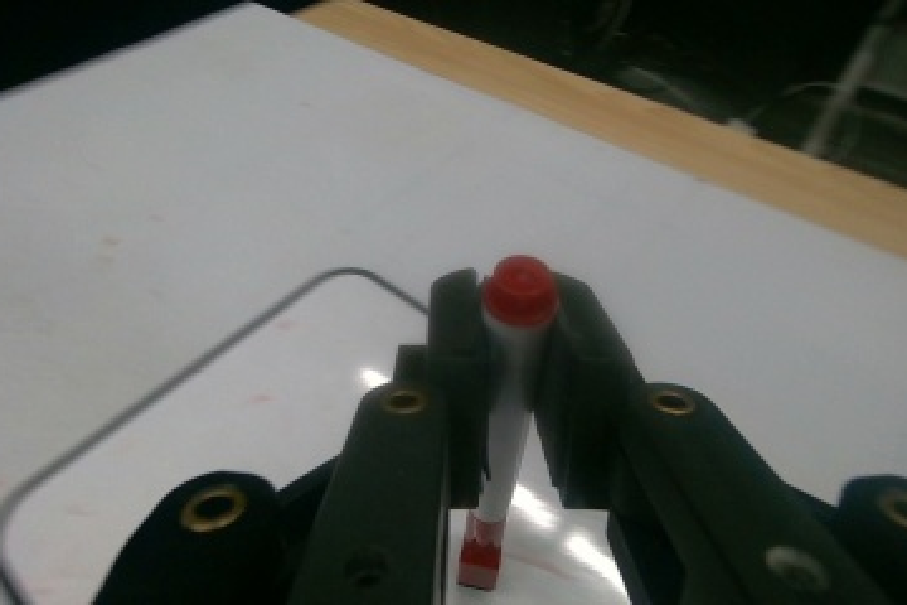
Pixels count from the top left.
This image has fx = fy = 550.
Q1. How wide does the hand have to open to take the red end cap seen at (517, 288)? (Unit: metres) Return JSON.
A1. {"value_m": 0.011}

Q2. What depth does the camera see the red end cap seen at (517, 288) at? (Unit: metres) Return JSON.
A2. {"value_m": 0.084}

